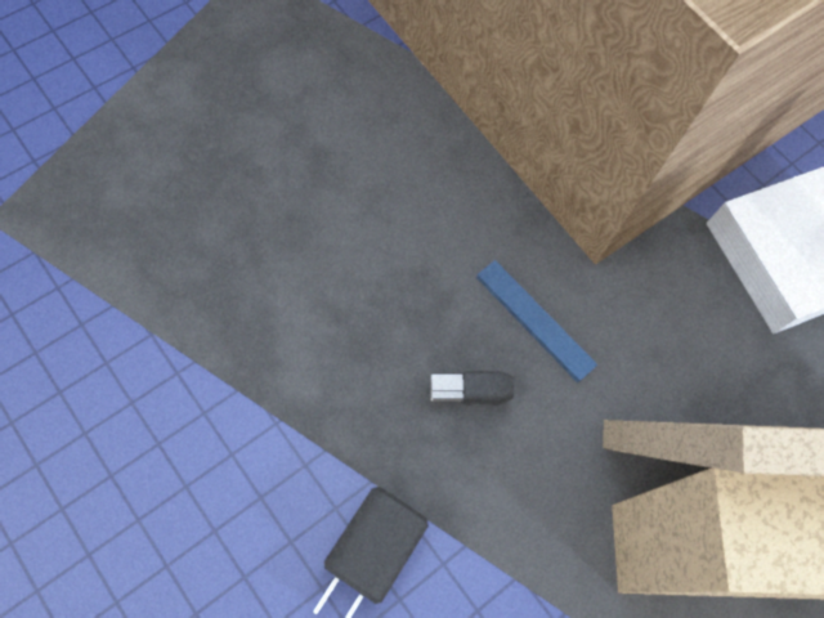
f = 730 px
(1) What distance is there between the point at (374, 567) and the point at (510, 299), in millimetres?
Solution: 148
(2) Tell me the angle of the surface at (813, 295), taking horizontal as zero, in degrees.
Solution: 0
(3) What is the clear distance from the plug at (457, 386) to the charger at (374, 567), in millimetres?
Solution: 49
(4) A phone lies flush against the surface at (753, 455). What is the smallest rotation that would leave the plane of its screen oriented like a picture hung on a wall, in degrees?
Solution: 76
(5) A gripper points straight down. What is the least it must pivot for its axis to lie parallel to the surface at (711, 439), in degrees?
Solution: 0
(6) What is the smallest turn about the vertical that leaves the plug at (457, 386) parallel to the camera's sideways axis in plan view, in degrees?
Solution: 0
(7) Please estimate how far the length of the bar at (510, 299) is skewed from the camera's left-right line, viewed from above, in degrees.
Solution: 49
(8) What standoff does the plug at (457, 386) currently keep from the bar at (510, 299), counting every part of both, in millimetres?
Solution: 26
